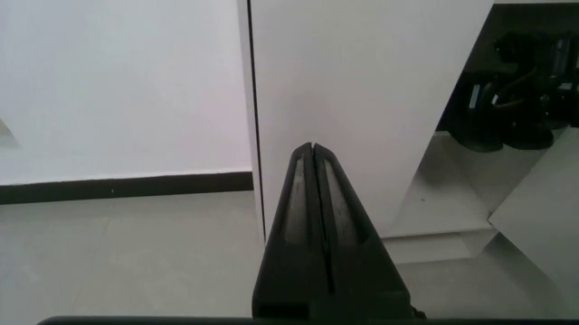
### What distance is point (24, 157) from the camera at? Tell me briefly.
57.2 cm from the camera.

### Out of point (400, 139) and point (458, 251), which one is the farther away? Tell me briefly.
Point (458, 251) is further.

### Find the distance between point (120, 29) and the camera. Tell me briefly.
Its depth is about 44.5 cm.

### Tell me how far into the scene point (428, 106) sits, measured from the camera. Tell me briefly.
31.7 cm or so.

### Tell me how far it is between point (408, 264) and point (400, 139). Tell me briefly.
It comes to 37.2 cm.

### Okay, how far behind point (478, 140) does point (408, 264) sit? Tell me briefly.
24.3 cm behind.

